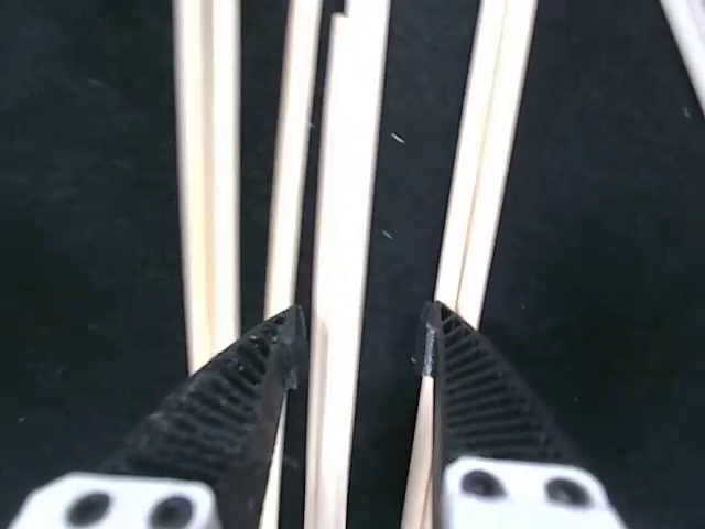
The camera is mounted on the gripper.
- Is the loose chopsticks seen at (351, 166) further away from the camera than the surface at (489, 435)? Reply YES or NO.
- YES
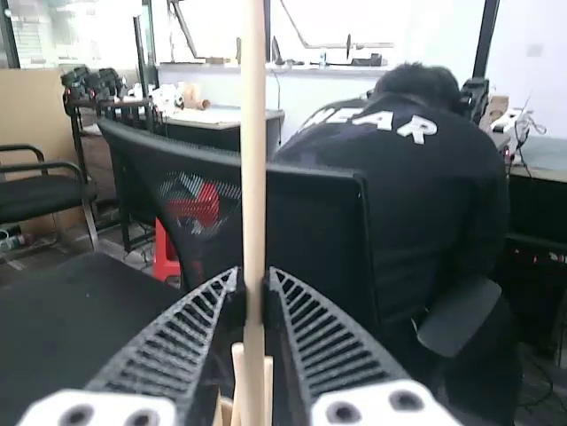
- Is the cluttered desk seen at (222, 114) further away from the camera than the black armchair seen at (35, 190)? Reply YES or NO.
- YES
